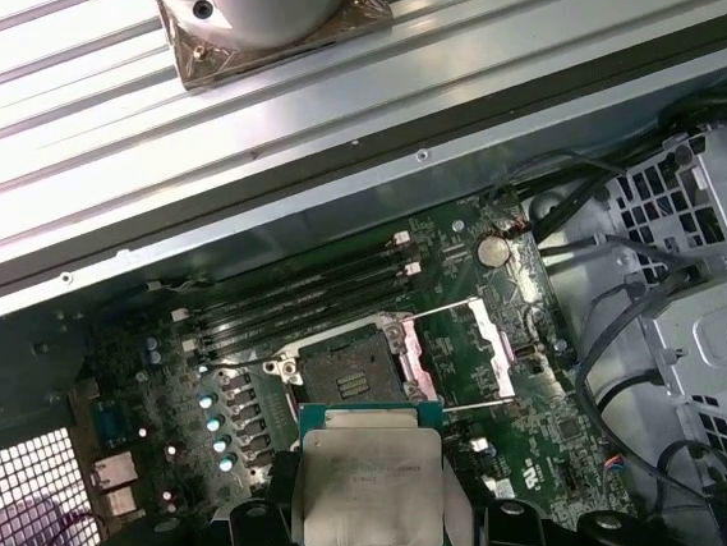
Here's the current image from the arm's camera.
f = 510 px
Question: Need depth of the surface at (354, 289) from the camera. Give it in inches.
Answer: 13.0 inches, roughly.

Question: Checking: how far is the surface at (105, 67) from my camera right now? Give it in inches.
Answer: The camera is 14.5 inches from the surface at (105, 67).

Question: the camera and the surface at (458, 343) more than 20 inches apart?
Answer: Nope.

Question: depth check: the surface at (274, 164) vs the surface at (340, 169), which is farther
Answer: the surface at (274, 164)

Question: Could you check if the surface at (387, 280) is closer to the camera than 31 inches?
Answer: Yep.

